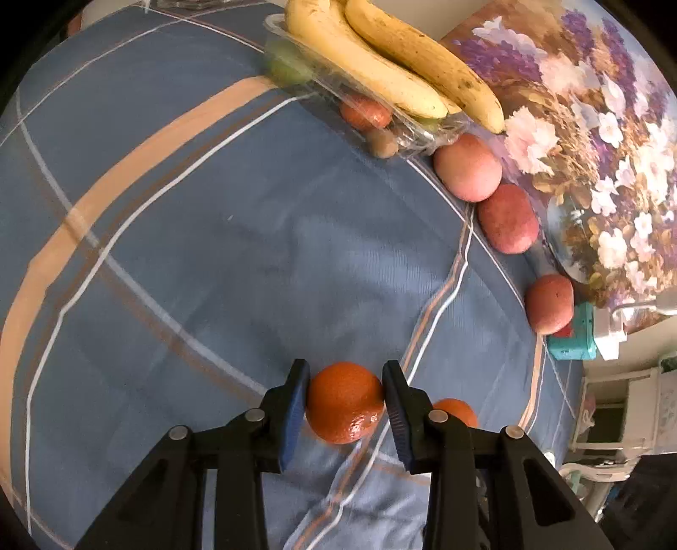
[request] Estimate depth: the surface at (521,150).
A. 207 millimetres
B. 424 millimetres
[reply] A
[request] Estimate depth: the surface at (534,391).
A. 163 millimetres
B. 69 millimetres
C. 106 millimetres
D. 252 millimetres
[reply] D
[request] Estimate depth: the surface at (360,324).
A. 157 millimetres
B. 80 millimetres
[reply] A
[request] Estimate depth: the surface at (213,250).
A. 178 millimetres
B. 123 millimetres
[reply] B
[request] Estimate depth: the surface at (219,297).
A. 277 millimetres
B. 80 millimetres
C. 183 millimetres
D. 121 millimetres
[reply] D
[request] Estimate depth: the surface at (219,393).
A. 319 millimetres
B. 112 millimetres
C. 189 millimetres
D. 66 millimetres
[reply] B
